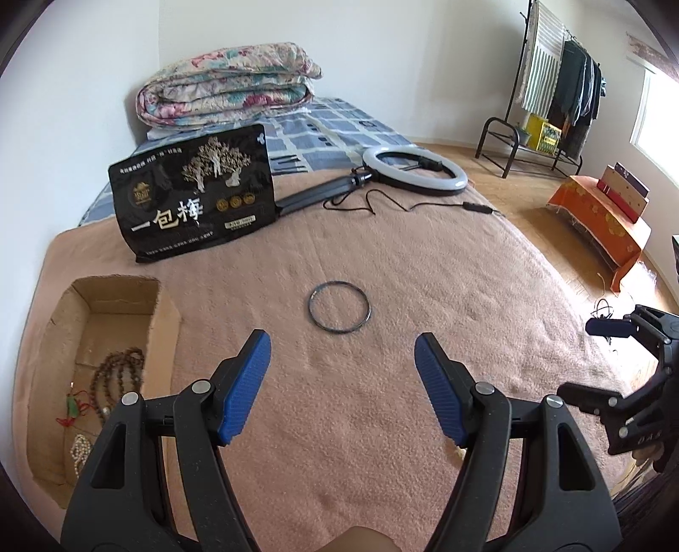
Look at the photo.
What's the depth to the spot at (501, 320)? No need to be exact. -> 29 centimetres
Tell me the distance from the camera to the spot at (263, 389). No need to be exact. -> 22 centimetres
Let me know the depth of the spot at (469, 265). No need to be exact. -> 36 centimetres
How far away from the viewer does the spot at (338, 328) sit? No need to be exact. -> 27 centimetres
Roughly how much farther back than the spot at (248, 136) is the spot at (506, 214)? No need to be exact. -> 83 centimetres
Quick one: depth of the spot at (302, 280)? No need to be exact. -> 32 centimetres
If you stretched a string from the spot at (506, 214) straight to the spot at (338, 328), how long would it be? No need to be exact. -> 128 centimetres
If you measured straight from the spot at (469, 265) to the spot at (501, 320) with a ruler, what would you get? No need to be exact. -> 10 centimetres
